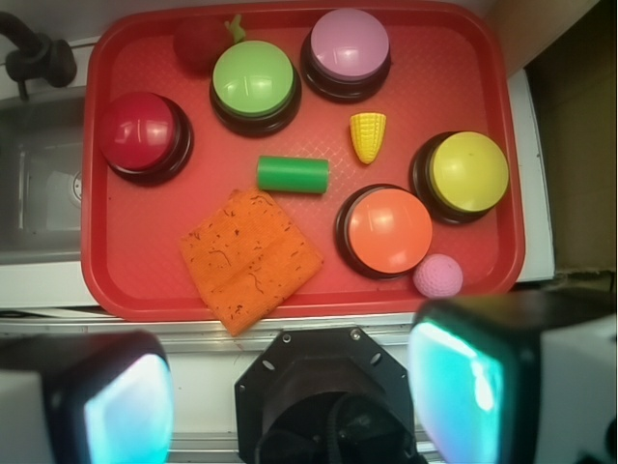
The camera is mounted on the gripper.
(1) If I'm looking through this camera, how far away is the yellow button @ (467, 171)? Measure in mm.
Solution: 262 millimeters
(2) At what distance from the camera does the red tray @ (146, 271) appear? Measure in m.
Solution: 0.298 meters
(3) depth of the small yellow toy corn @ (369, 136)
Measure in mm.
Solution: 282 millimeters
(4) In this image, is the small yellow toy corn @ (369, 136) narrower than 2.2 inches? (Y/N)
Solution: Y
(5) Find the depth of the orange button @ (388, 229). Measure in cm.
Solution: 26.2 centimeters
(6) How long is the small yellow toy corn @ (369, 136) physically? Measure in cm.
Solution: 4.6 centimeters
